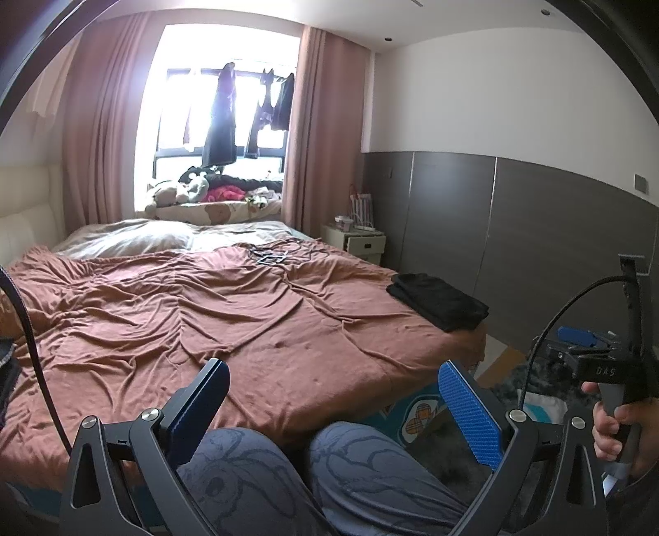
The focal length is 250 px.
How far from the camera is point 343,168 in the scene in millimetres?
2057

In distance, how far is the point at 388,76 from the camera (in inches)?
66.12

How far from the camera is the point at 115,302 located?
22.45 inches

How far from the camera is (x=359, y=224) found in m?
2.092

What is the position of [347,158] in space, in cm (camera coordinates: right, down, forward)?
(15.6, -111.3, 204.5)

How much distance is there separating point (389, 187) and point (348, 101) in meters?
0.905

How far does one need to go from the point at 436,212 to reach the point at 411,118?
816mm

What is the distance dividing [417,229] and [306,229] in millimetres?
883

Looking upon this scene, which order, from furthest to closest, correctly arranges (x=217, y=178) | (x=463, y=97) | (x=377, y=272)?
(x=217, y=178) → (x=463, y=97) → (x=377, y=272)

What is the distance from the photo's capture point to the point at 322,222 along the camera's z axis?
211.9 centimetres

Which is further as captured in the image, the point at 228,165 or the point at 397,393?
the point at 228,165

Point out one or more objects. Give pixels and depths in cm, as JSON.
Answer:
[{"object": "pants", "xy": [438, 301], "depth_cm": 73.5}, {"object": "brown bedspread", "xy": [206, 313], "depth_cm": 61.8}]

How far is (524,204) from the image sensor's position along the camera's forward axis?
1099 mm

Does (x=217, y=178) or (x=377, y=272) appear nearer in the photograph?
(x=377, y=272)

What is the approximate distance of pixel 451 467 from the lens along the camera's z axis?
0.556m

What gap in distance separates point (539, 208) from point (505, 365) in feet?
2.943

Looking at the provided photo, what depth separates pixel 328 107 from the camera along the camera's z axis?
1.756 metres

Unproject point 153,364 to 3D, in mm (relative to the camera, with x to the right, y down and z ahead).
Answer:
(-353, 160, 396)
